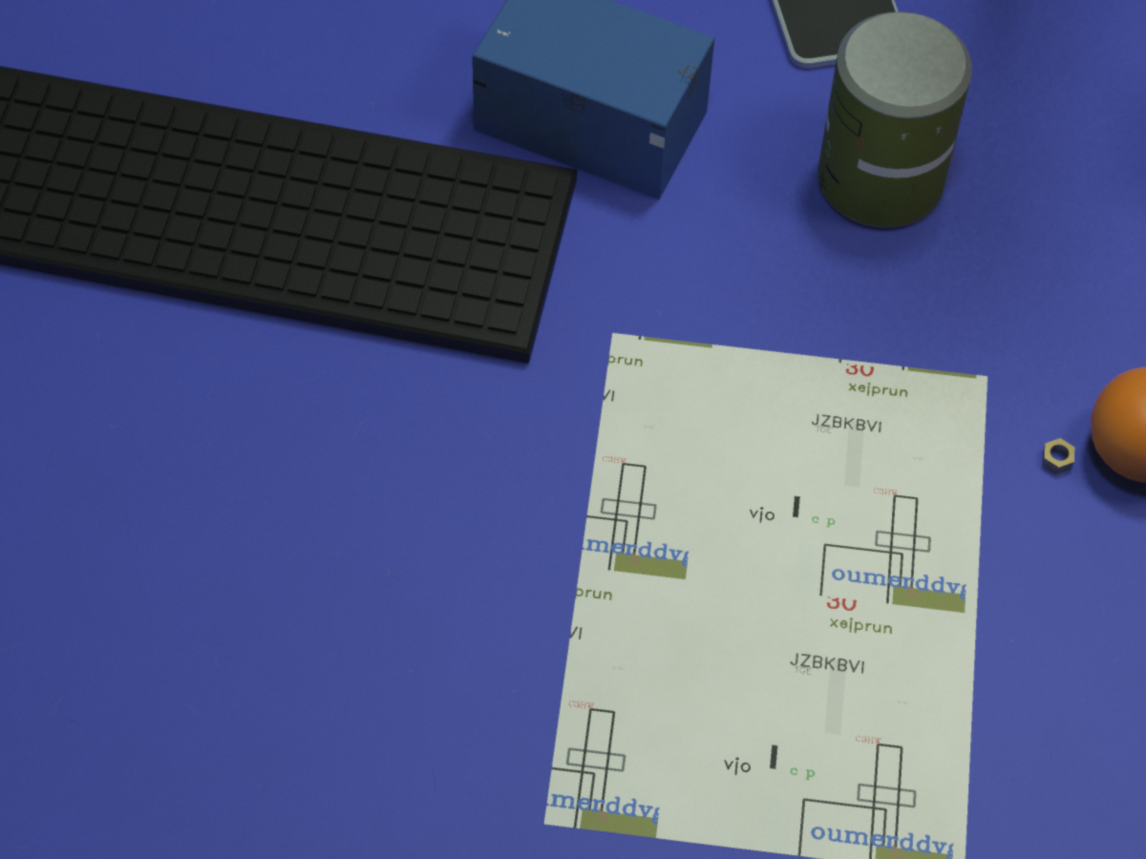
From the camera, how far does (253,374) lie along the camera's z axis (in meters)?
1.408

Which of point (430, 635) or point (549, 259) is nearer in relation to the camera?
point (430, 635)

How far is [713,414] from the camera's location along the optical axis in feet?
4.594

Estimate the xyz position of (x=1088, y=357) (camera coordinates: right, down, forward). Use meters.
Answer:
(0.288, -0.040, 1.426)

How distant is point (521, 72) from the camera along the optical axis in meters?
1.435

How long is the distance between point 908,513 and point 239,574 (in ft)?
1.177

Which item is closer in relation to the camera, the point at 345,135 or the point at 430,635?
the point at 430,635

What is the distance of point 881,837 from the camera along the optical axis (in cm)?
127.3

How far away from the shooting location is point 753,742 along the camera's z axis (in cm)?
129.8

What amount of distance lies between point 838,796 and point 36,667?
415 mm

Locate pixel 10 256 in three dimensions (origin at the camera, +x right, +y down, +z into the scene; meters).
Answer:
(-0.315, -0.097, 1.431)

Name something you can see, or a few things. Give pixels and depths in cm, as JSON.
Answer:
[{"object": "can", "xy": [893, 118], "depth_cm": 138.0}, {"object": "box", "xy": [593, 87], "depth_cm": 143.0}]

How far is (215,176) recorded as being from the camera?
1457 millimetres

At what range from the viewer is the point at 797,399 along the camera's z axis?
55.38 inches

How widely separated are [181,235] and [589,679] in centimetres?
35.1

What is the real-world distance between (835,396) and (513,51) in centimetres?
26.8

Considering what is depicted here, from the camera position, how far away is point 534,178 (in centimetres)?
146.1

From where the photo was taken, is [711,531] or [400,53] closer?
[711,531]
